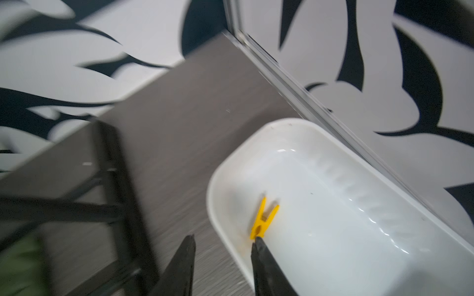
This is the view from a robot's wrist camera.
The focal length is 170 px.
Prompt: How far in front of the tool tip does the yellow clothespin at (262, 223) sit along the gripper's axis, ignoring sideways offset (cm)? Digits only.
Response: 9.5

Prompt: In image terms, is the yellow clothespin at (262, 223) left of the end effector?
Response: nope

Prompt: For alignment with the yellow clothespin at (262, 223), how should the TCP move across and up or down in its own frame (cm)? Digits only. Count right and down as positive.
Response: 4.4, 9.5

